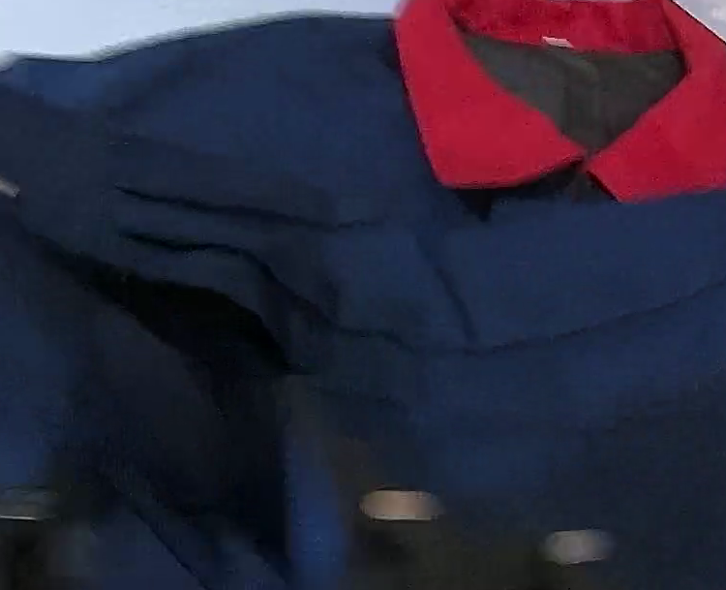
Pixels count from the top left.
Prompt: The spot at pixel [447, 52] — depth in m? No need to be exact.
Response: 0.27

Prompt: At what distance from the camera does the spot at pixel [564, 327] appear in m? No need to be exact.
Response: 0.19

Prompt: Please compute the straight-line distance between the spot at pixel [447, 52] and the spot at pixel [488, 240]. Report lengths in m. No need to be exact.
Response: 0.11

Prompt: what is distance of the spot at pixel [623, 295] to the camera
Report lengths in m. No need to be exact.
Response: 0.19

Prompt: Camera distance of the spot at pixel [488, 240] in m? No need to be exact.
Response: 0.21

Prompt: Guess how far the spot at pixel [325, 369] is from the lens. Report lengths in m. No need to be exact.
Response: 0.19

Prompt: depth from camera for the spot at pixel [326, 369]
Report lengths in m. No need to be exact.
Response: 0.19

